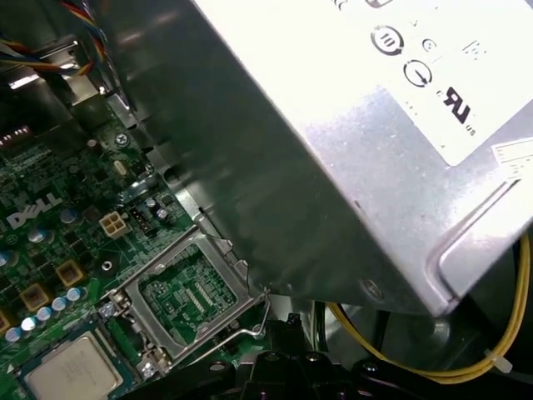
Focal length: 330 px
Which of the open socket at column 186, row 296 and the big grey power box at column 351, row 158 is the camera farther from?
The open socket.
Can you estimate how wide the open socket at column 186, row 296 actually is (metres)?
About 0.055 metres.
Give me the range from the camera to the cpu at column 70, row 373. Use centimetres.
About 15.2 centimetres.
